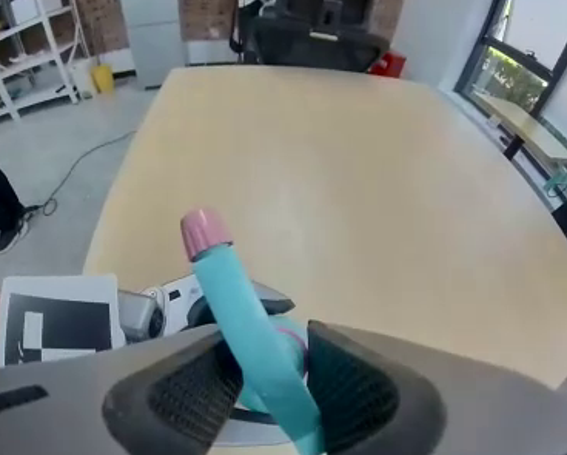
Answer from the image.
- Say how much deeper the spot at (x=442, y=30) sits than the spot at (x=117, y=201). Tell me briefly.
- About 4.4 feet.
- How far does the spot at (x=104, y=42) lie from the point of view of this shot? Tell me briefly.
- Its depth is about 5.9 feet.
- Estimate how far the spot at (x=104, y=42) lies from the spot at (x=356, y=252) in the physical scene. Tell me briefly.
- Approximately 11.3 feet.
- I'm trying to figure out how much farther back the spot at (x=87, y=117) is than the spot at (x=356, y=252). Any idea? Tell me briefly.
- Roughly 4.5 feet.
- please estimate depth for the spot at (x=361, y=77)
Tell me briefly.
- That's 2.3 feet.
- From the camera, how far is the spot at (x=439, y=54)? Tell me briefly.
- 6.0 feet.
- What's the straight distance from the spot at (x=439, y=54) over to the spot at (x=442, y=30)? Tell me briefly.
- About 0.9 feet apart.
